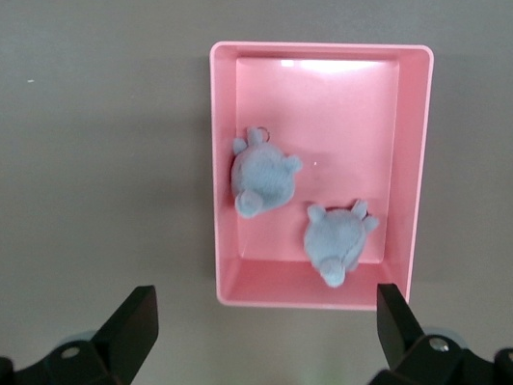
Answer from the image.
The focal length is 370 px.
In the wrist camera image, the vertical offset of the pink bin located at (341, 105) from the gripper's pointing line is nine centimetres up.
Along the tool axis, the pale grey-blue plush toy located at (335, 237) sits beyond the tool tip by thirty-one centimetres.
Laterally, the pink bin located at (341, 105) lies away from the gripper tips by eight centimetres right.
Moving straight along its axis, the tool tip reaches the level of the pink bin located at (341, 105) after thirty-six centimetres.
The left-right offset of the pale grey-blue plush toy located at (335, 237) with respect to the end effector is seven centimetres right.
